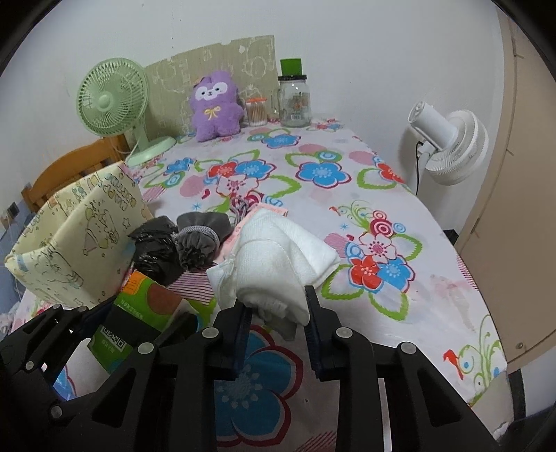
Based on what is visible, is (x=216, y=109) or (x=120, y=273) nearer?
(x=120, y=273)

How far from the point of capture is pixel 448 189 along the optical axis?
80.1 cm

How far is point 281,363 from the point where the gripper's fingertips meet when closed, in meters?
0.051

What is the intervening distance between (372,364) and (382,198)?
24.0 cm

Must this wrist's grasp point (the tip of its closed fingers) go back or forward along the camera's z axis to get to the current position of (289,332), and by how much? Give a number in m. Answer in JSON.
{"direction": "back", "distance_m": 0.030}

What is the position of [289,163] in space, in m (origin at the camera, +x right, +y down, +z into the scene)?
(0.021, -0.125, 0.341)

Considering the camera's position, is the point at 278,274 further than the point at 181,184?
No

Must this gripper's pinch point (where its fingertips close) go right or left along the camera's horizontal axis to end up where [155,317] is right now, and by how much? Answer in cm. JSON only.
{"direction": "left", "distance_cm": 7.3}

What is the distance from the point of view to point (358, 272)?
6.99 inches

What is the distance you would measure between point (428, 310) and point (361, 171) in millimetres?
233

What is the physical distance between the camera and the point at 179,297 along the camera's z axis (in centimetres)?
11.6

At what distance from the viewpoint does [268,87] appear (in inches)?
21.03

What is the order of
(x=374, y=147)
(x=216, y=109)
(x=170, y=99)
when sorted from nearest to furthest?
(x=216, y=109), (x=170, y=99), (x=374, y=147)

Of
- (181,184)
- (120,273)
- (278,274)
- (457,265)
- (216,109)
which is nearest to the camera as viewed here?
(278,274)

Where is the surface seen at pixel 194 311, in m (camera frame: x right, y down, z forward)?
(-0.051, 0.045, 0.121)

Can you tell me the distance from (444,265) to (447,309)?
0.171 ft

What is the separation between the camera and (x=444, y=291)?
148 millimetres

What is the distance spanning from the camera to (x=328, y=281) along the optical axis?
0.575ft

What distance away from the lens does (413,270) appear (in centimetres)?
17.1

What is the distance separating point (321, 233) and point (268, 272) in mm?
132

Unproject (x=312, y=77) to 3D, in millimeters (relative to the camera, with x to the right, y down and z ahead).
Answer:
(109, -491, 514)

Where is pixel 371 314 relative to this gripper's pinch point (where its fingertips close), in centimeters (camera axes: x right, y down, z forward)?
(7.3, 2.3, 1.9)

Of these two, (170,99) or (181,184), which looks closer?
(181,184)

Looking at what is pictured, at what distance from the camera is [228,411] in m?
0.107

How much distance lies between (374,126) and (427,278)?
0.662 metres

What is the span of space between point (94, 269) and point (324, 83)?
28.05 inches

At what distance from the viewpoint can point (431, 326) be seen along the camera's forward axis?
0.129m
